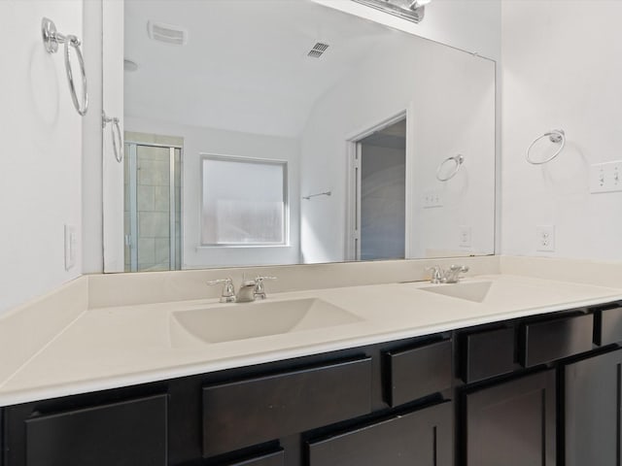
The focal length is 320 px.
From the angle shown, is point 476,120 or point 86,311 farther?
point 476,120

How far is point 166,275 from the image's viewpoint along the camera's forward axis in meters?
1.05

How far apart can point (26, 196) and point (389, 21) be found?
5.00 feet

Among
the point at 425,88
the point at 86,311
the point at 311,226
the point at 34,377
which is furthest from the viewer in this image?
the point at 425,88

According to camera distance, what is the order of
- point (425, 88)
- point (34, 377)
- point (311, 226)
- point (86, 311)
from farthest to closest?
point (425, 88) → point (311, 226) → point (86, 311) → point (34, 377)

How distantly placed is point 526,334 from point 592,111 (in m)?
1.04

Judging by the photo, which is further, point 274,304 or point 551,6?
point 551,6

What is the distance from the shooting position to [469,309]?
921 millimetres

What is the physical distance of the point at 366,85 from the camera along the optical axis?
143cm

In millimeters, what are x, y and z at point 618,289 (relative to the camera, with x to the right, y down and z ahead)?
(1150, 213, 1190)

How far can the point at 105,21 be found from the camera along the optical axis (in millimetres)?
1021

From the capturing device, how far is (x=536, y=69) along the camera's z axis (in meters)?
1.54

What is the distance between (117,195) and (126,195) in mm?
27

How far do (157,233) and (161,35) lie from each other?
0.68 meters

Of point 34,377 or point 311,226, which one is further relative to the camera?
point 311,226

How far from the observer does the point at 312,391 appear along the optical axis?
0.64m

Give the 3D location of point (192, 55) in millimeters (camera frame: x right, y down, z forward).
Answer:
(-418, -628, 1127)

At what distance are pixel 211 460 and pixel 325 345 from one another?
0.29 m

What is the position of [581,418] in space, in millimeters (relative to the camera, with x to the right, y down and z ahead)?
(869, 598, 1022)

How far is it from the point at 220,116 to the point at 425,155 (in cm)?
100

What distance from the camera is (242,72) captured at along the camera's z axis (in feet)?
3.93

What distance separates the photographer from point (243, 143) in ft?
3.99

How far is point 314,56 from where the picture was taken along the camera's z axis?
1.33 m
